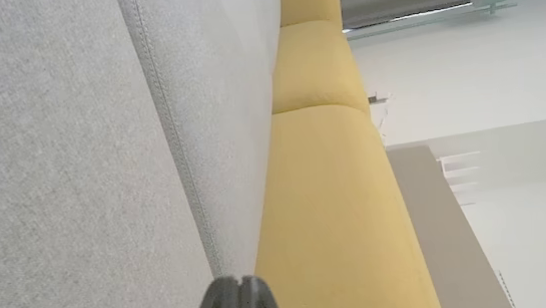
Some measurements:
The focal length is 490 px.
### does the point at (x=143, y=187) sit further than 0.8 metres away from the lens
nope

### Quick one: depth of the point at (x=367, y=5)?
380.3 centimetres

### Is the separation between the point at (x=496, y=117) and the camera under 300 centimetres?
yep

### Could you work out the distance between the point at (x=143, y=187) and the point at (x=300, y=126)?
125.6 centimetres

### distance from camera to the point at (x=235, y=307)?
9.0 centimetres

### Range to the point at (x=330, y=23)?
273.7 centimetres

